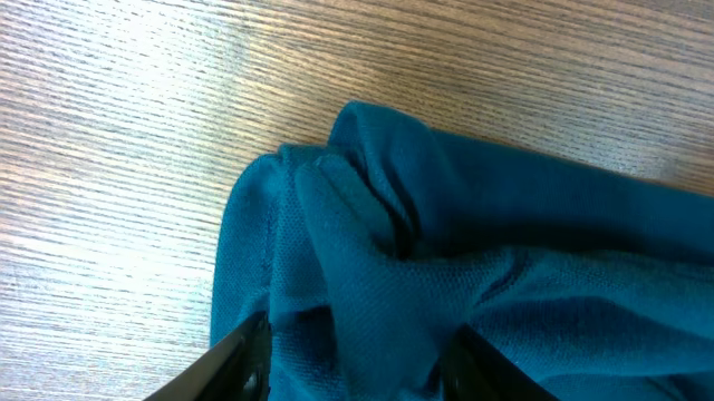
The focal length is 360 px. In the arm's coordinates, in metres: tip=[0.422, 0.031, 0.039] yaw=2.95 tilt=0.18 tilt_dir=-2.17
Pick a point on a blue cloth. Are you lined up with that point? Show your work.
Blue cloth: pixel (407, 232)
Going straight down, the gripper lands at: (345, 249)
Offset right in the image ≈ 0.020 m
Offset up in the image ≈ 0.015 m
Image right, in the arm's axes = (cos(yaw), sin(yaw)) = (cos(2.95), sin(2.95)) = (-0.982, 0.190)
Image up, in the arm's axes = (-sin(yaw), cos(yaw)) = (-0.190, -0.982)
Move = offset right * image right + offset up * image up = 0.020 * (-0.982, 0.190) + 0.015 * (-0.190, -0.982) = (-0.022, -0.011) m
New position = tip + move = (0.422, 0.031) + (-0.022, -0.011) = (0.400, 0.020) m
Distance to move = sqrt((-0.022)^2 + (-0.011)^2) = 0.025 m
Lined up (within 0.02 m)? 0.025 >= 0.02, so no
